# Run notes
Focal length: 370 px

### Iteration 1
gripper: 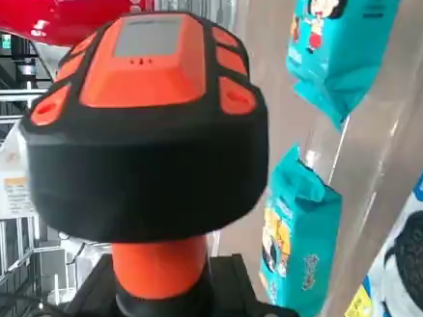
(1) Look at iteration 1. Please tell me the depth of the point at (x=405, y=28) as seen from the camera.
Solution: The depth is 20.1 cm.

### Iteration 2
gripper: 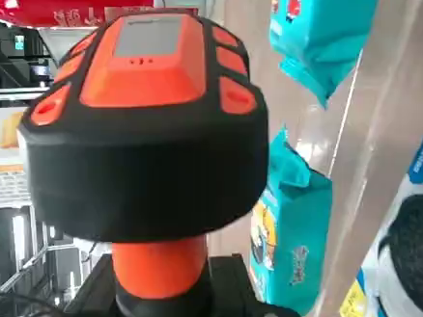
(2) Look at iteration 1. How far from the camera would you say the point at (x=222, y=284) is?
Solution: The depth is 12.2 cm.
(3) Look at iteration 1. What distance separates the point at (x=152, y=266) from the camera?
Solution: I'd say 9.8 cm.

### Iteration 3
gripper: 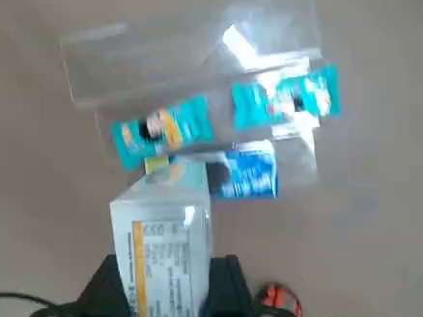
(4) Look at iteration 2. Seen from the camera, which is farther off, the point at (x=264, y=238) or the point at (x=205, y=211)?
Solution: The point at (x=264, y=238) is farther.
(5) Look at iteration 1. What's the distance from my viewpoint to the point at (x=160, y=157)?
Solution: The point at (x=160, y=157) sits about 7.1 cm away.
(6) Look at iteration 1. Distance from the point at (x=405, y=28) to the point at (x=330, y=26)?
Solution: 5.3 cm or so.
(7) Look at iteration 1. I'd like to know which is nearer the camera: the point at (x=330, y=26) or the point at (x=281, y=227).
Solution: The point at (x=330, y=26).
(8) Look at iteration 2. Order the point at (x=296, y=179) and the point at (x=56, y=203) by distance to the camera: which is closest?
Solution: The point at (x=56, y=203) is closer to the camera.
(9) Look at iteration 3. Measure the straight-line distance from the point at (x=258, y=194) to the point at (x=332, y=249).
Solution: About 18.4 cm.
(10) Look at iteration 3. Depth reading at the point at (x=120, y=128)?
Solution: Maybe 46.0 cm.
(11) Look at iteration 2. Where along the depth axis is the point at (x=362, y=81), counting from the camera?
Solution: It's roughly 20.5 cm from the lens.
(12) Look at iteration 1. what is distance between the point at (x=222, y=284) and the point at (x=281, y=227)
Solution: My estimate is 12.3 cm.
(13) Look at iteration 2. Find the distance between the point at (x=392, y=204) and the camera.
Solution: The depth is 18.3 cm.
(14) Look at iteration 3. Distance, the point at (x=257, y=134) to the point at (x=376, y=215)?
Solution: I get 23.0 cm.
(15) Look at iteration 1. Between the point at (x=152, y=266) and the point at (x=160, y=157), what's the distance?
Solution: About 4.0 cm, straight-line.
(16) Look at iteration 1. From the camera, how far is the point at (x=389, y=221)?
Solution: Roughly 22.1 cm from the viewpoint.
